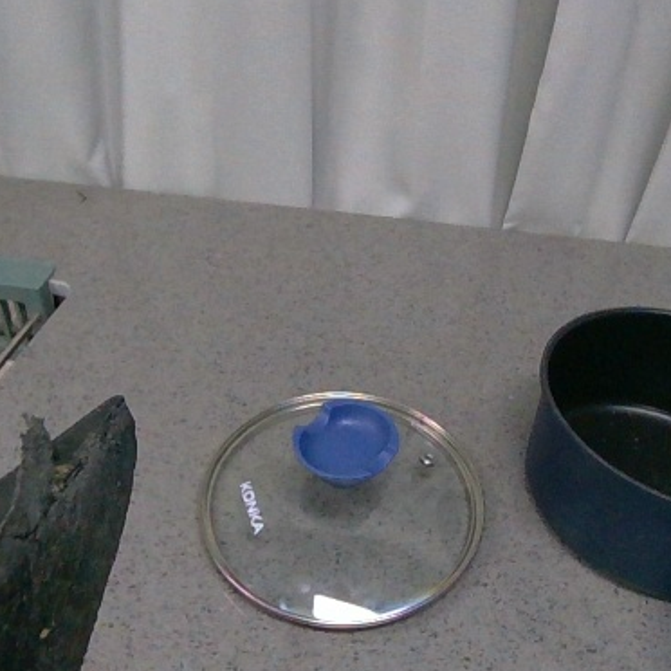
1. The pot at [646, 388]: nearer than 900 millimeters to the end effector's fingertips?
yes
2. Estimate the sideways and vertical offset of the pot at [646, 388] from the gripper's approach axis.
right: 189 millimeters, then down: 243 millimeters
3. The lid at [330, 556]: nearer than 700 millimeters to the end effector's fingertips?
yes
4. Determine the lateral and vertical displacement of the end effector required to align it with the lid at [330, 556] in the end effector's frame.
left: 28 millimeters, then down: 263 millimeters
